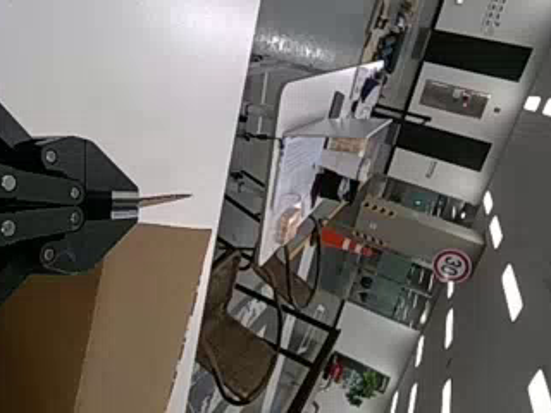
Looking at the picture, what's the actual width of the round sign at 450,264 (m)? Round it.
I'd say 0.44 m.
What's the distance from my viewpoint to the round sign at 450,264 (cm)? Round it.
470 cm.
